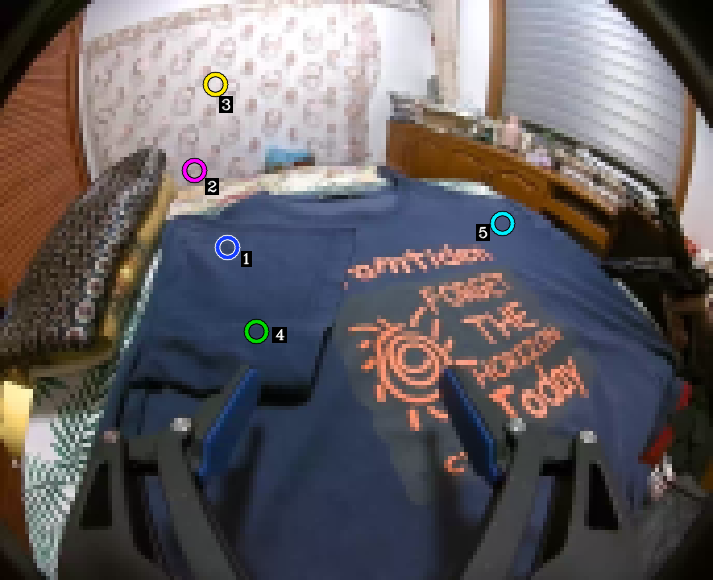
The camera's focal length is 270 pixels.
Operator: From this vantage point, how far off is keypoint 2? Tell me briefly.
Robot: About 63.6 inches from the camera.
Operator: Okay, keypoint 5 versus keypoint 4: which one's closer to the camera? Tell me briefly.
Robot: The nearer one is keypoint 4.
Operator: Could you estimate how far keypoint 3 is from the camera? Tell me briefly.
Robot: The camera is 50.5 inches from keypoint 3.
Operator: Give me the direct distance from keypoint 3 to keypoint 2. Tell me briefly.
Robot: About 26.1 inches.
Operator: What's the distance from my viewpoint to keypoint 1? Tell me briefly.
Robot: Maybe 9.4 inches.
